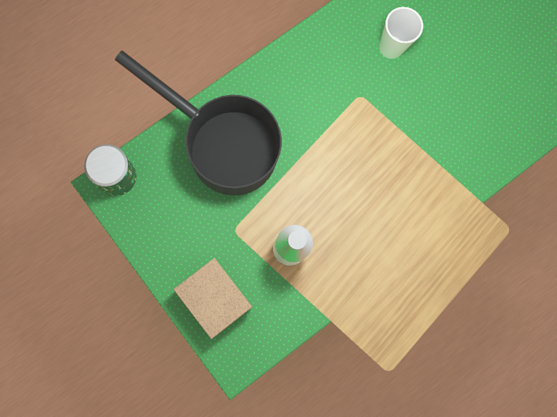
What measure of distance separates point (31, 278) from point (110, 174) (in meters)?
0.953

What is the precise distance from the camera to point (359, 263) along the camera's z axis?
50.08 inches

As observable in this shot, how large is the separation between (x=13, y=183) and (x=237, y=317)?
3.666 feet

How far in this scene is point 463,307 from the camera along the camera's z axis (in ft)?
6.666

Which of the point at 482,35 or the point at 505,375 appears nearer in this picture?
the point at 482,35

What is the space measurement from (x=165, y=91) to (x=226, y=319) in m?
0.416

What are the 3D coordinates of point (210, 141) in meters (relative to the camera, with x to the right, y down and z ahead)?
(-0.128, -0.127, 1.286)

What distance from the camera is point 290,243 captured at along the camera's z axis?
109.4 cm

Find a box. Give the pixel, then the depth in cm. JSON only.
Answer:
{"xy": [213, 298], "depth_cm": 119.0}

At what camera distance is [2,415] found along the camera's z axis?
6.263 ft

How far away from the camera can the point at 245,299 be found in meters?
1.193

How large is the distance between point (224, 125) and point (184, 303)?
349mm

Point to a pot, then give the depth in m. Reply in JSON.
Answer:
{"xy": [223, 136], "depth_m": 1.289}

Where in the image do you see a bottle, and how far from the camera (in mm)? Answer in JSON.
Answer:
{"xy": [292, 245], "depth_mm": 1094}

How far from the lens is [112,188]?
1184mm

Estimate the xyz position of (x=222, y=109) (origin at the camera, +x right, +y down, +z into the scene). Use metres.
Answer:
(-0.105, -0.186, 1.272)

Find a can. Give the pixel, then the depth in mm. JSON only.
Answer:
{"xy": [110, 170], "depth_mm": 1160}

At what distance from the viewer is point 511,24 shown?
1.362 metres

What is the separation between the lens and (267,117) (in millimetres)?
1241

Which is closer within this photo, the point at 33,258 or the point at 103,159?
the point at 103,159

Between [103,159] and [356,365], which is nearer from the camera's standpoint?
[103,159]
